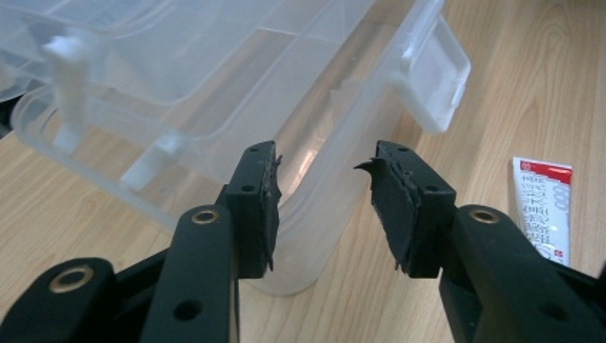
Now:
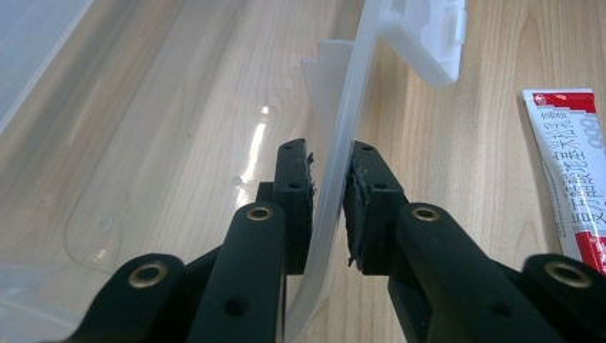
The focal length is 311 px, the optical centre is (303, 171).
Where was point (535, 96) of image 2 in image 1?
[522, 163]
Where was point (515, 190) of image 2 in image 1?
hidden
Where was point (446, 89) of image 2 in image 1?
[450, 145]
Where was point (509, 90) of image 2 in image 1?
[503, 155]
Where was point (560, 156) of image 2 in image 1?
[529, 210]
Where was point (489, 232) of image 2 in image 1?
hidden
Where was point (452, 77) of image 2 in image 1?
[442, 129]
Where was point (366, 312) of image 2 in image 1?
[343, 297]
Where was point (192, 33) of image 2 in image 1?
[264, 70]
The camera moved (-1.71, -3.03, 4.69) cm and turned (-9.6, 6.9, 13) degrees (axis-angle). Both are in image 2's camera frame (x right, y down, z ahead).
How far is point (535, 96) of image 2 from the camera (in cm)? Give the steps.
Match in image 1: (522, 163)
Lens distortion: small
Corrected for the turn = (522, 163) rotated by (9.6, -6.9, -13) degrees = (463, 70)
Parallax in x = 463 − 535 = -72 px
Pixels from centre = 463 − 303 = 160 px
Depth = (focal length × move right − pixels from centre × move ahead) ÷ parallax = (311 × (-1.71) − 160 × 4.69) ÷ (-72) = (-531.81 − 750.4) ÷ (-72) = -1282.21 ÷ (-72) = 17.8 cm
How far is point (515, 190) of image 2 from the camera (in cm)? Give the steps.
Match in image 1: hidden, so can't triangulate
Depth ≈ 16.5 cm
